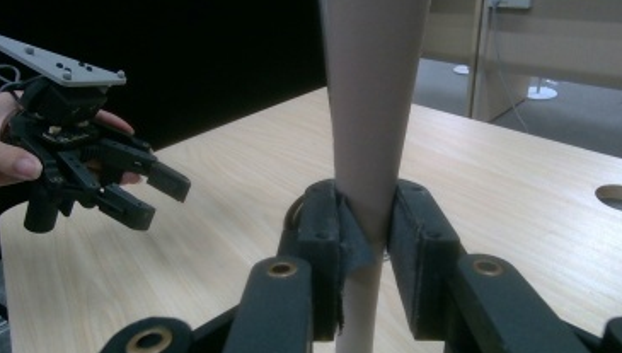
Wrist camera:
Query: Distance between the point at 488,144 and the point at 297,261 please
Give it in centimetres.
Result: Roughly 48 centimetres.
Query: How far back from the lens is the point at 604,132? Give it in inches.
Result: It's about 67 inches away.
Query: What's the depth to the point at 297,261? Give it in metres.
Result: Roughly 0.07 metres.
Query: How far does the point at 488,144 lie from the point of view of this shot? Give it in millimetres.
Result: 485 millimetres or so.
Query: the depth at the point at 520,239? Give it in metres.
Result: It's 0.33 metres away.
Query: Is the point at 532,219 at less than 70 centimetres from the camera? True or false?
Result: true
